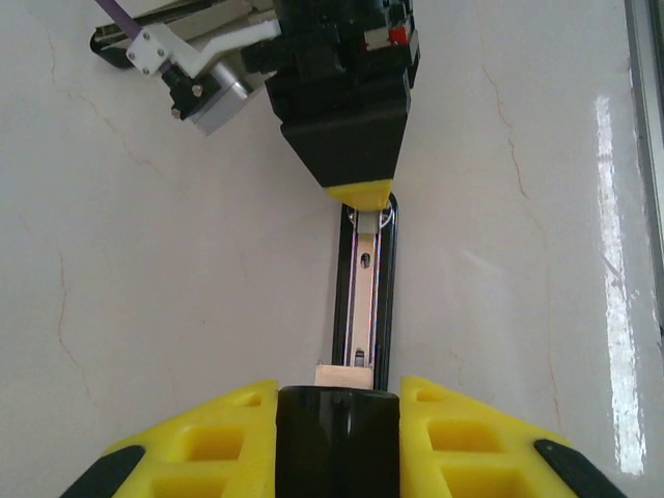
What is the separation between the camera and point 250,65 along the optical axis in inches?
6.48

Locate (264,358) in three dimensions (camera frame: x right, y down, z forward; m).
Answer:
(-0.046, 0.074, 0.274)

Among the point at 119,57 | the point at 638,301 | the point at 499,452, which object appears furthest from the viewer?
the point at 119,57

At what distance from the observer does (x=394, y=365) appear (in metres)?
0.251

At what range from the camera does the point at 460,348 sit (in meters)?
0.243

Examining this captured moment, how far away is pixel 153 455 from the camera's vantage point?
0.061m

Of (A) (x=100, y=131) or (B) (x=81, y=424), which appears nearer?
(B) (x=81, y=424)

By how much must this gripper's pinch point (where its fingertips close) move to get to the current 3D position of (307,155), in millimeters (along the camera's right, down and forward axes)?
(-14, -79, 101)

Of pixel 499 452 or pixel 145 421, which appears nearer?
pixel 499 452

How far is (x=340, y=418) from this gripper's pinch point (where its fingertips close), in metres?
0.009

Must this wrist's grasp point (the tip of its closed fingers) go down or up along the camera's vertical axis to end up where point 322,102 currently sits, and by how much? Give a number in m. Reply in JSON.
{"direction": "up", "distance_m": 0.101}

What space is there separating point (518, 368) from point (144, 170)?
308 mm

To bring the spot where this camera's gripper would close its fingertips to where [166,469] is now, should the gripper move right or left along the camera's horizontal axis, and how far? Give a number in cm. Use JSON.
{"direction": "left", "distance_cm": 2.6}

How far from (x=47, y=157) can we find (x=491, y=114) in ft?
1.227

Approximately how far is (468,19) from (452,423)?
29.5cm

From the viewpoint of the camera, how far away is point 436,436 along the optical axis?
0.225 feet

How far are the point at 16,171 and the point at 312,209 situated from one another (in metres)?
0.292

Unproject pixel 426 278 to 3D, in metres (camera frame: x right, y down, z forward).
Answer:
(0.059, 0.019, 0.256)

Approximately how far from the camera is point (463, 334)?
0.801 ft

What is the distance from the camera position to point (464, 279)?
0.250 meters

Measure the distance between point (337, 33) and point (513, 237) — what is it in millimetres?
162

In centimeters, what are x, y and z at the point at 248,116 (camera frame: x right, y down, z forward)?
(-6.5, -10.2, 31.5)

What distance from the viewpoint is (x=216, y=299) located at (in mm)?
292

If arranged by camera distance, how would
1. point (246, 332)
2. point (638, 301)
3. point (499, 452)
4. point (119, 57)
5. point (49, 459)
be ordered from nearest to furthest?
point (499, 452), point (638, 301), point (246, 332), point (49, 459), point (119, 57)

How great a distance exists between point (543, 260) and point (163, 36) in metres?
0.237

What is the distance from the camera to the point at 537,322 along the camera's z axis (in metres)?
0.235

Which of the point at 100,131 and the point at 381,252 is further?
the point at 100,131
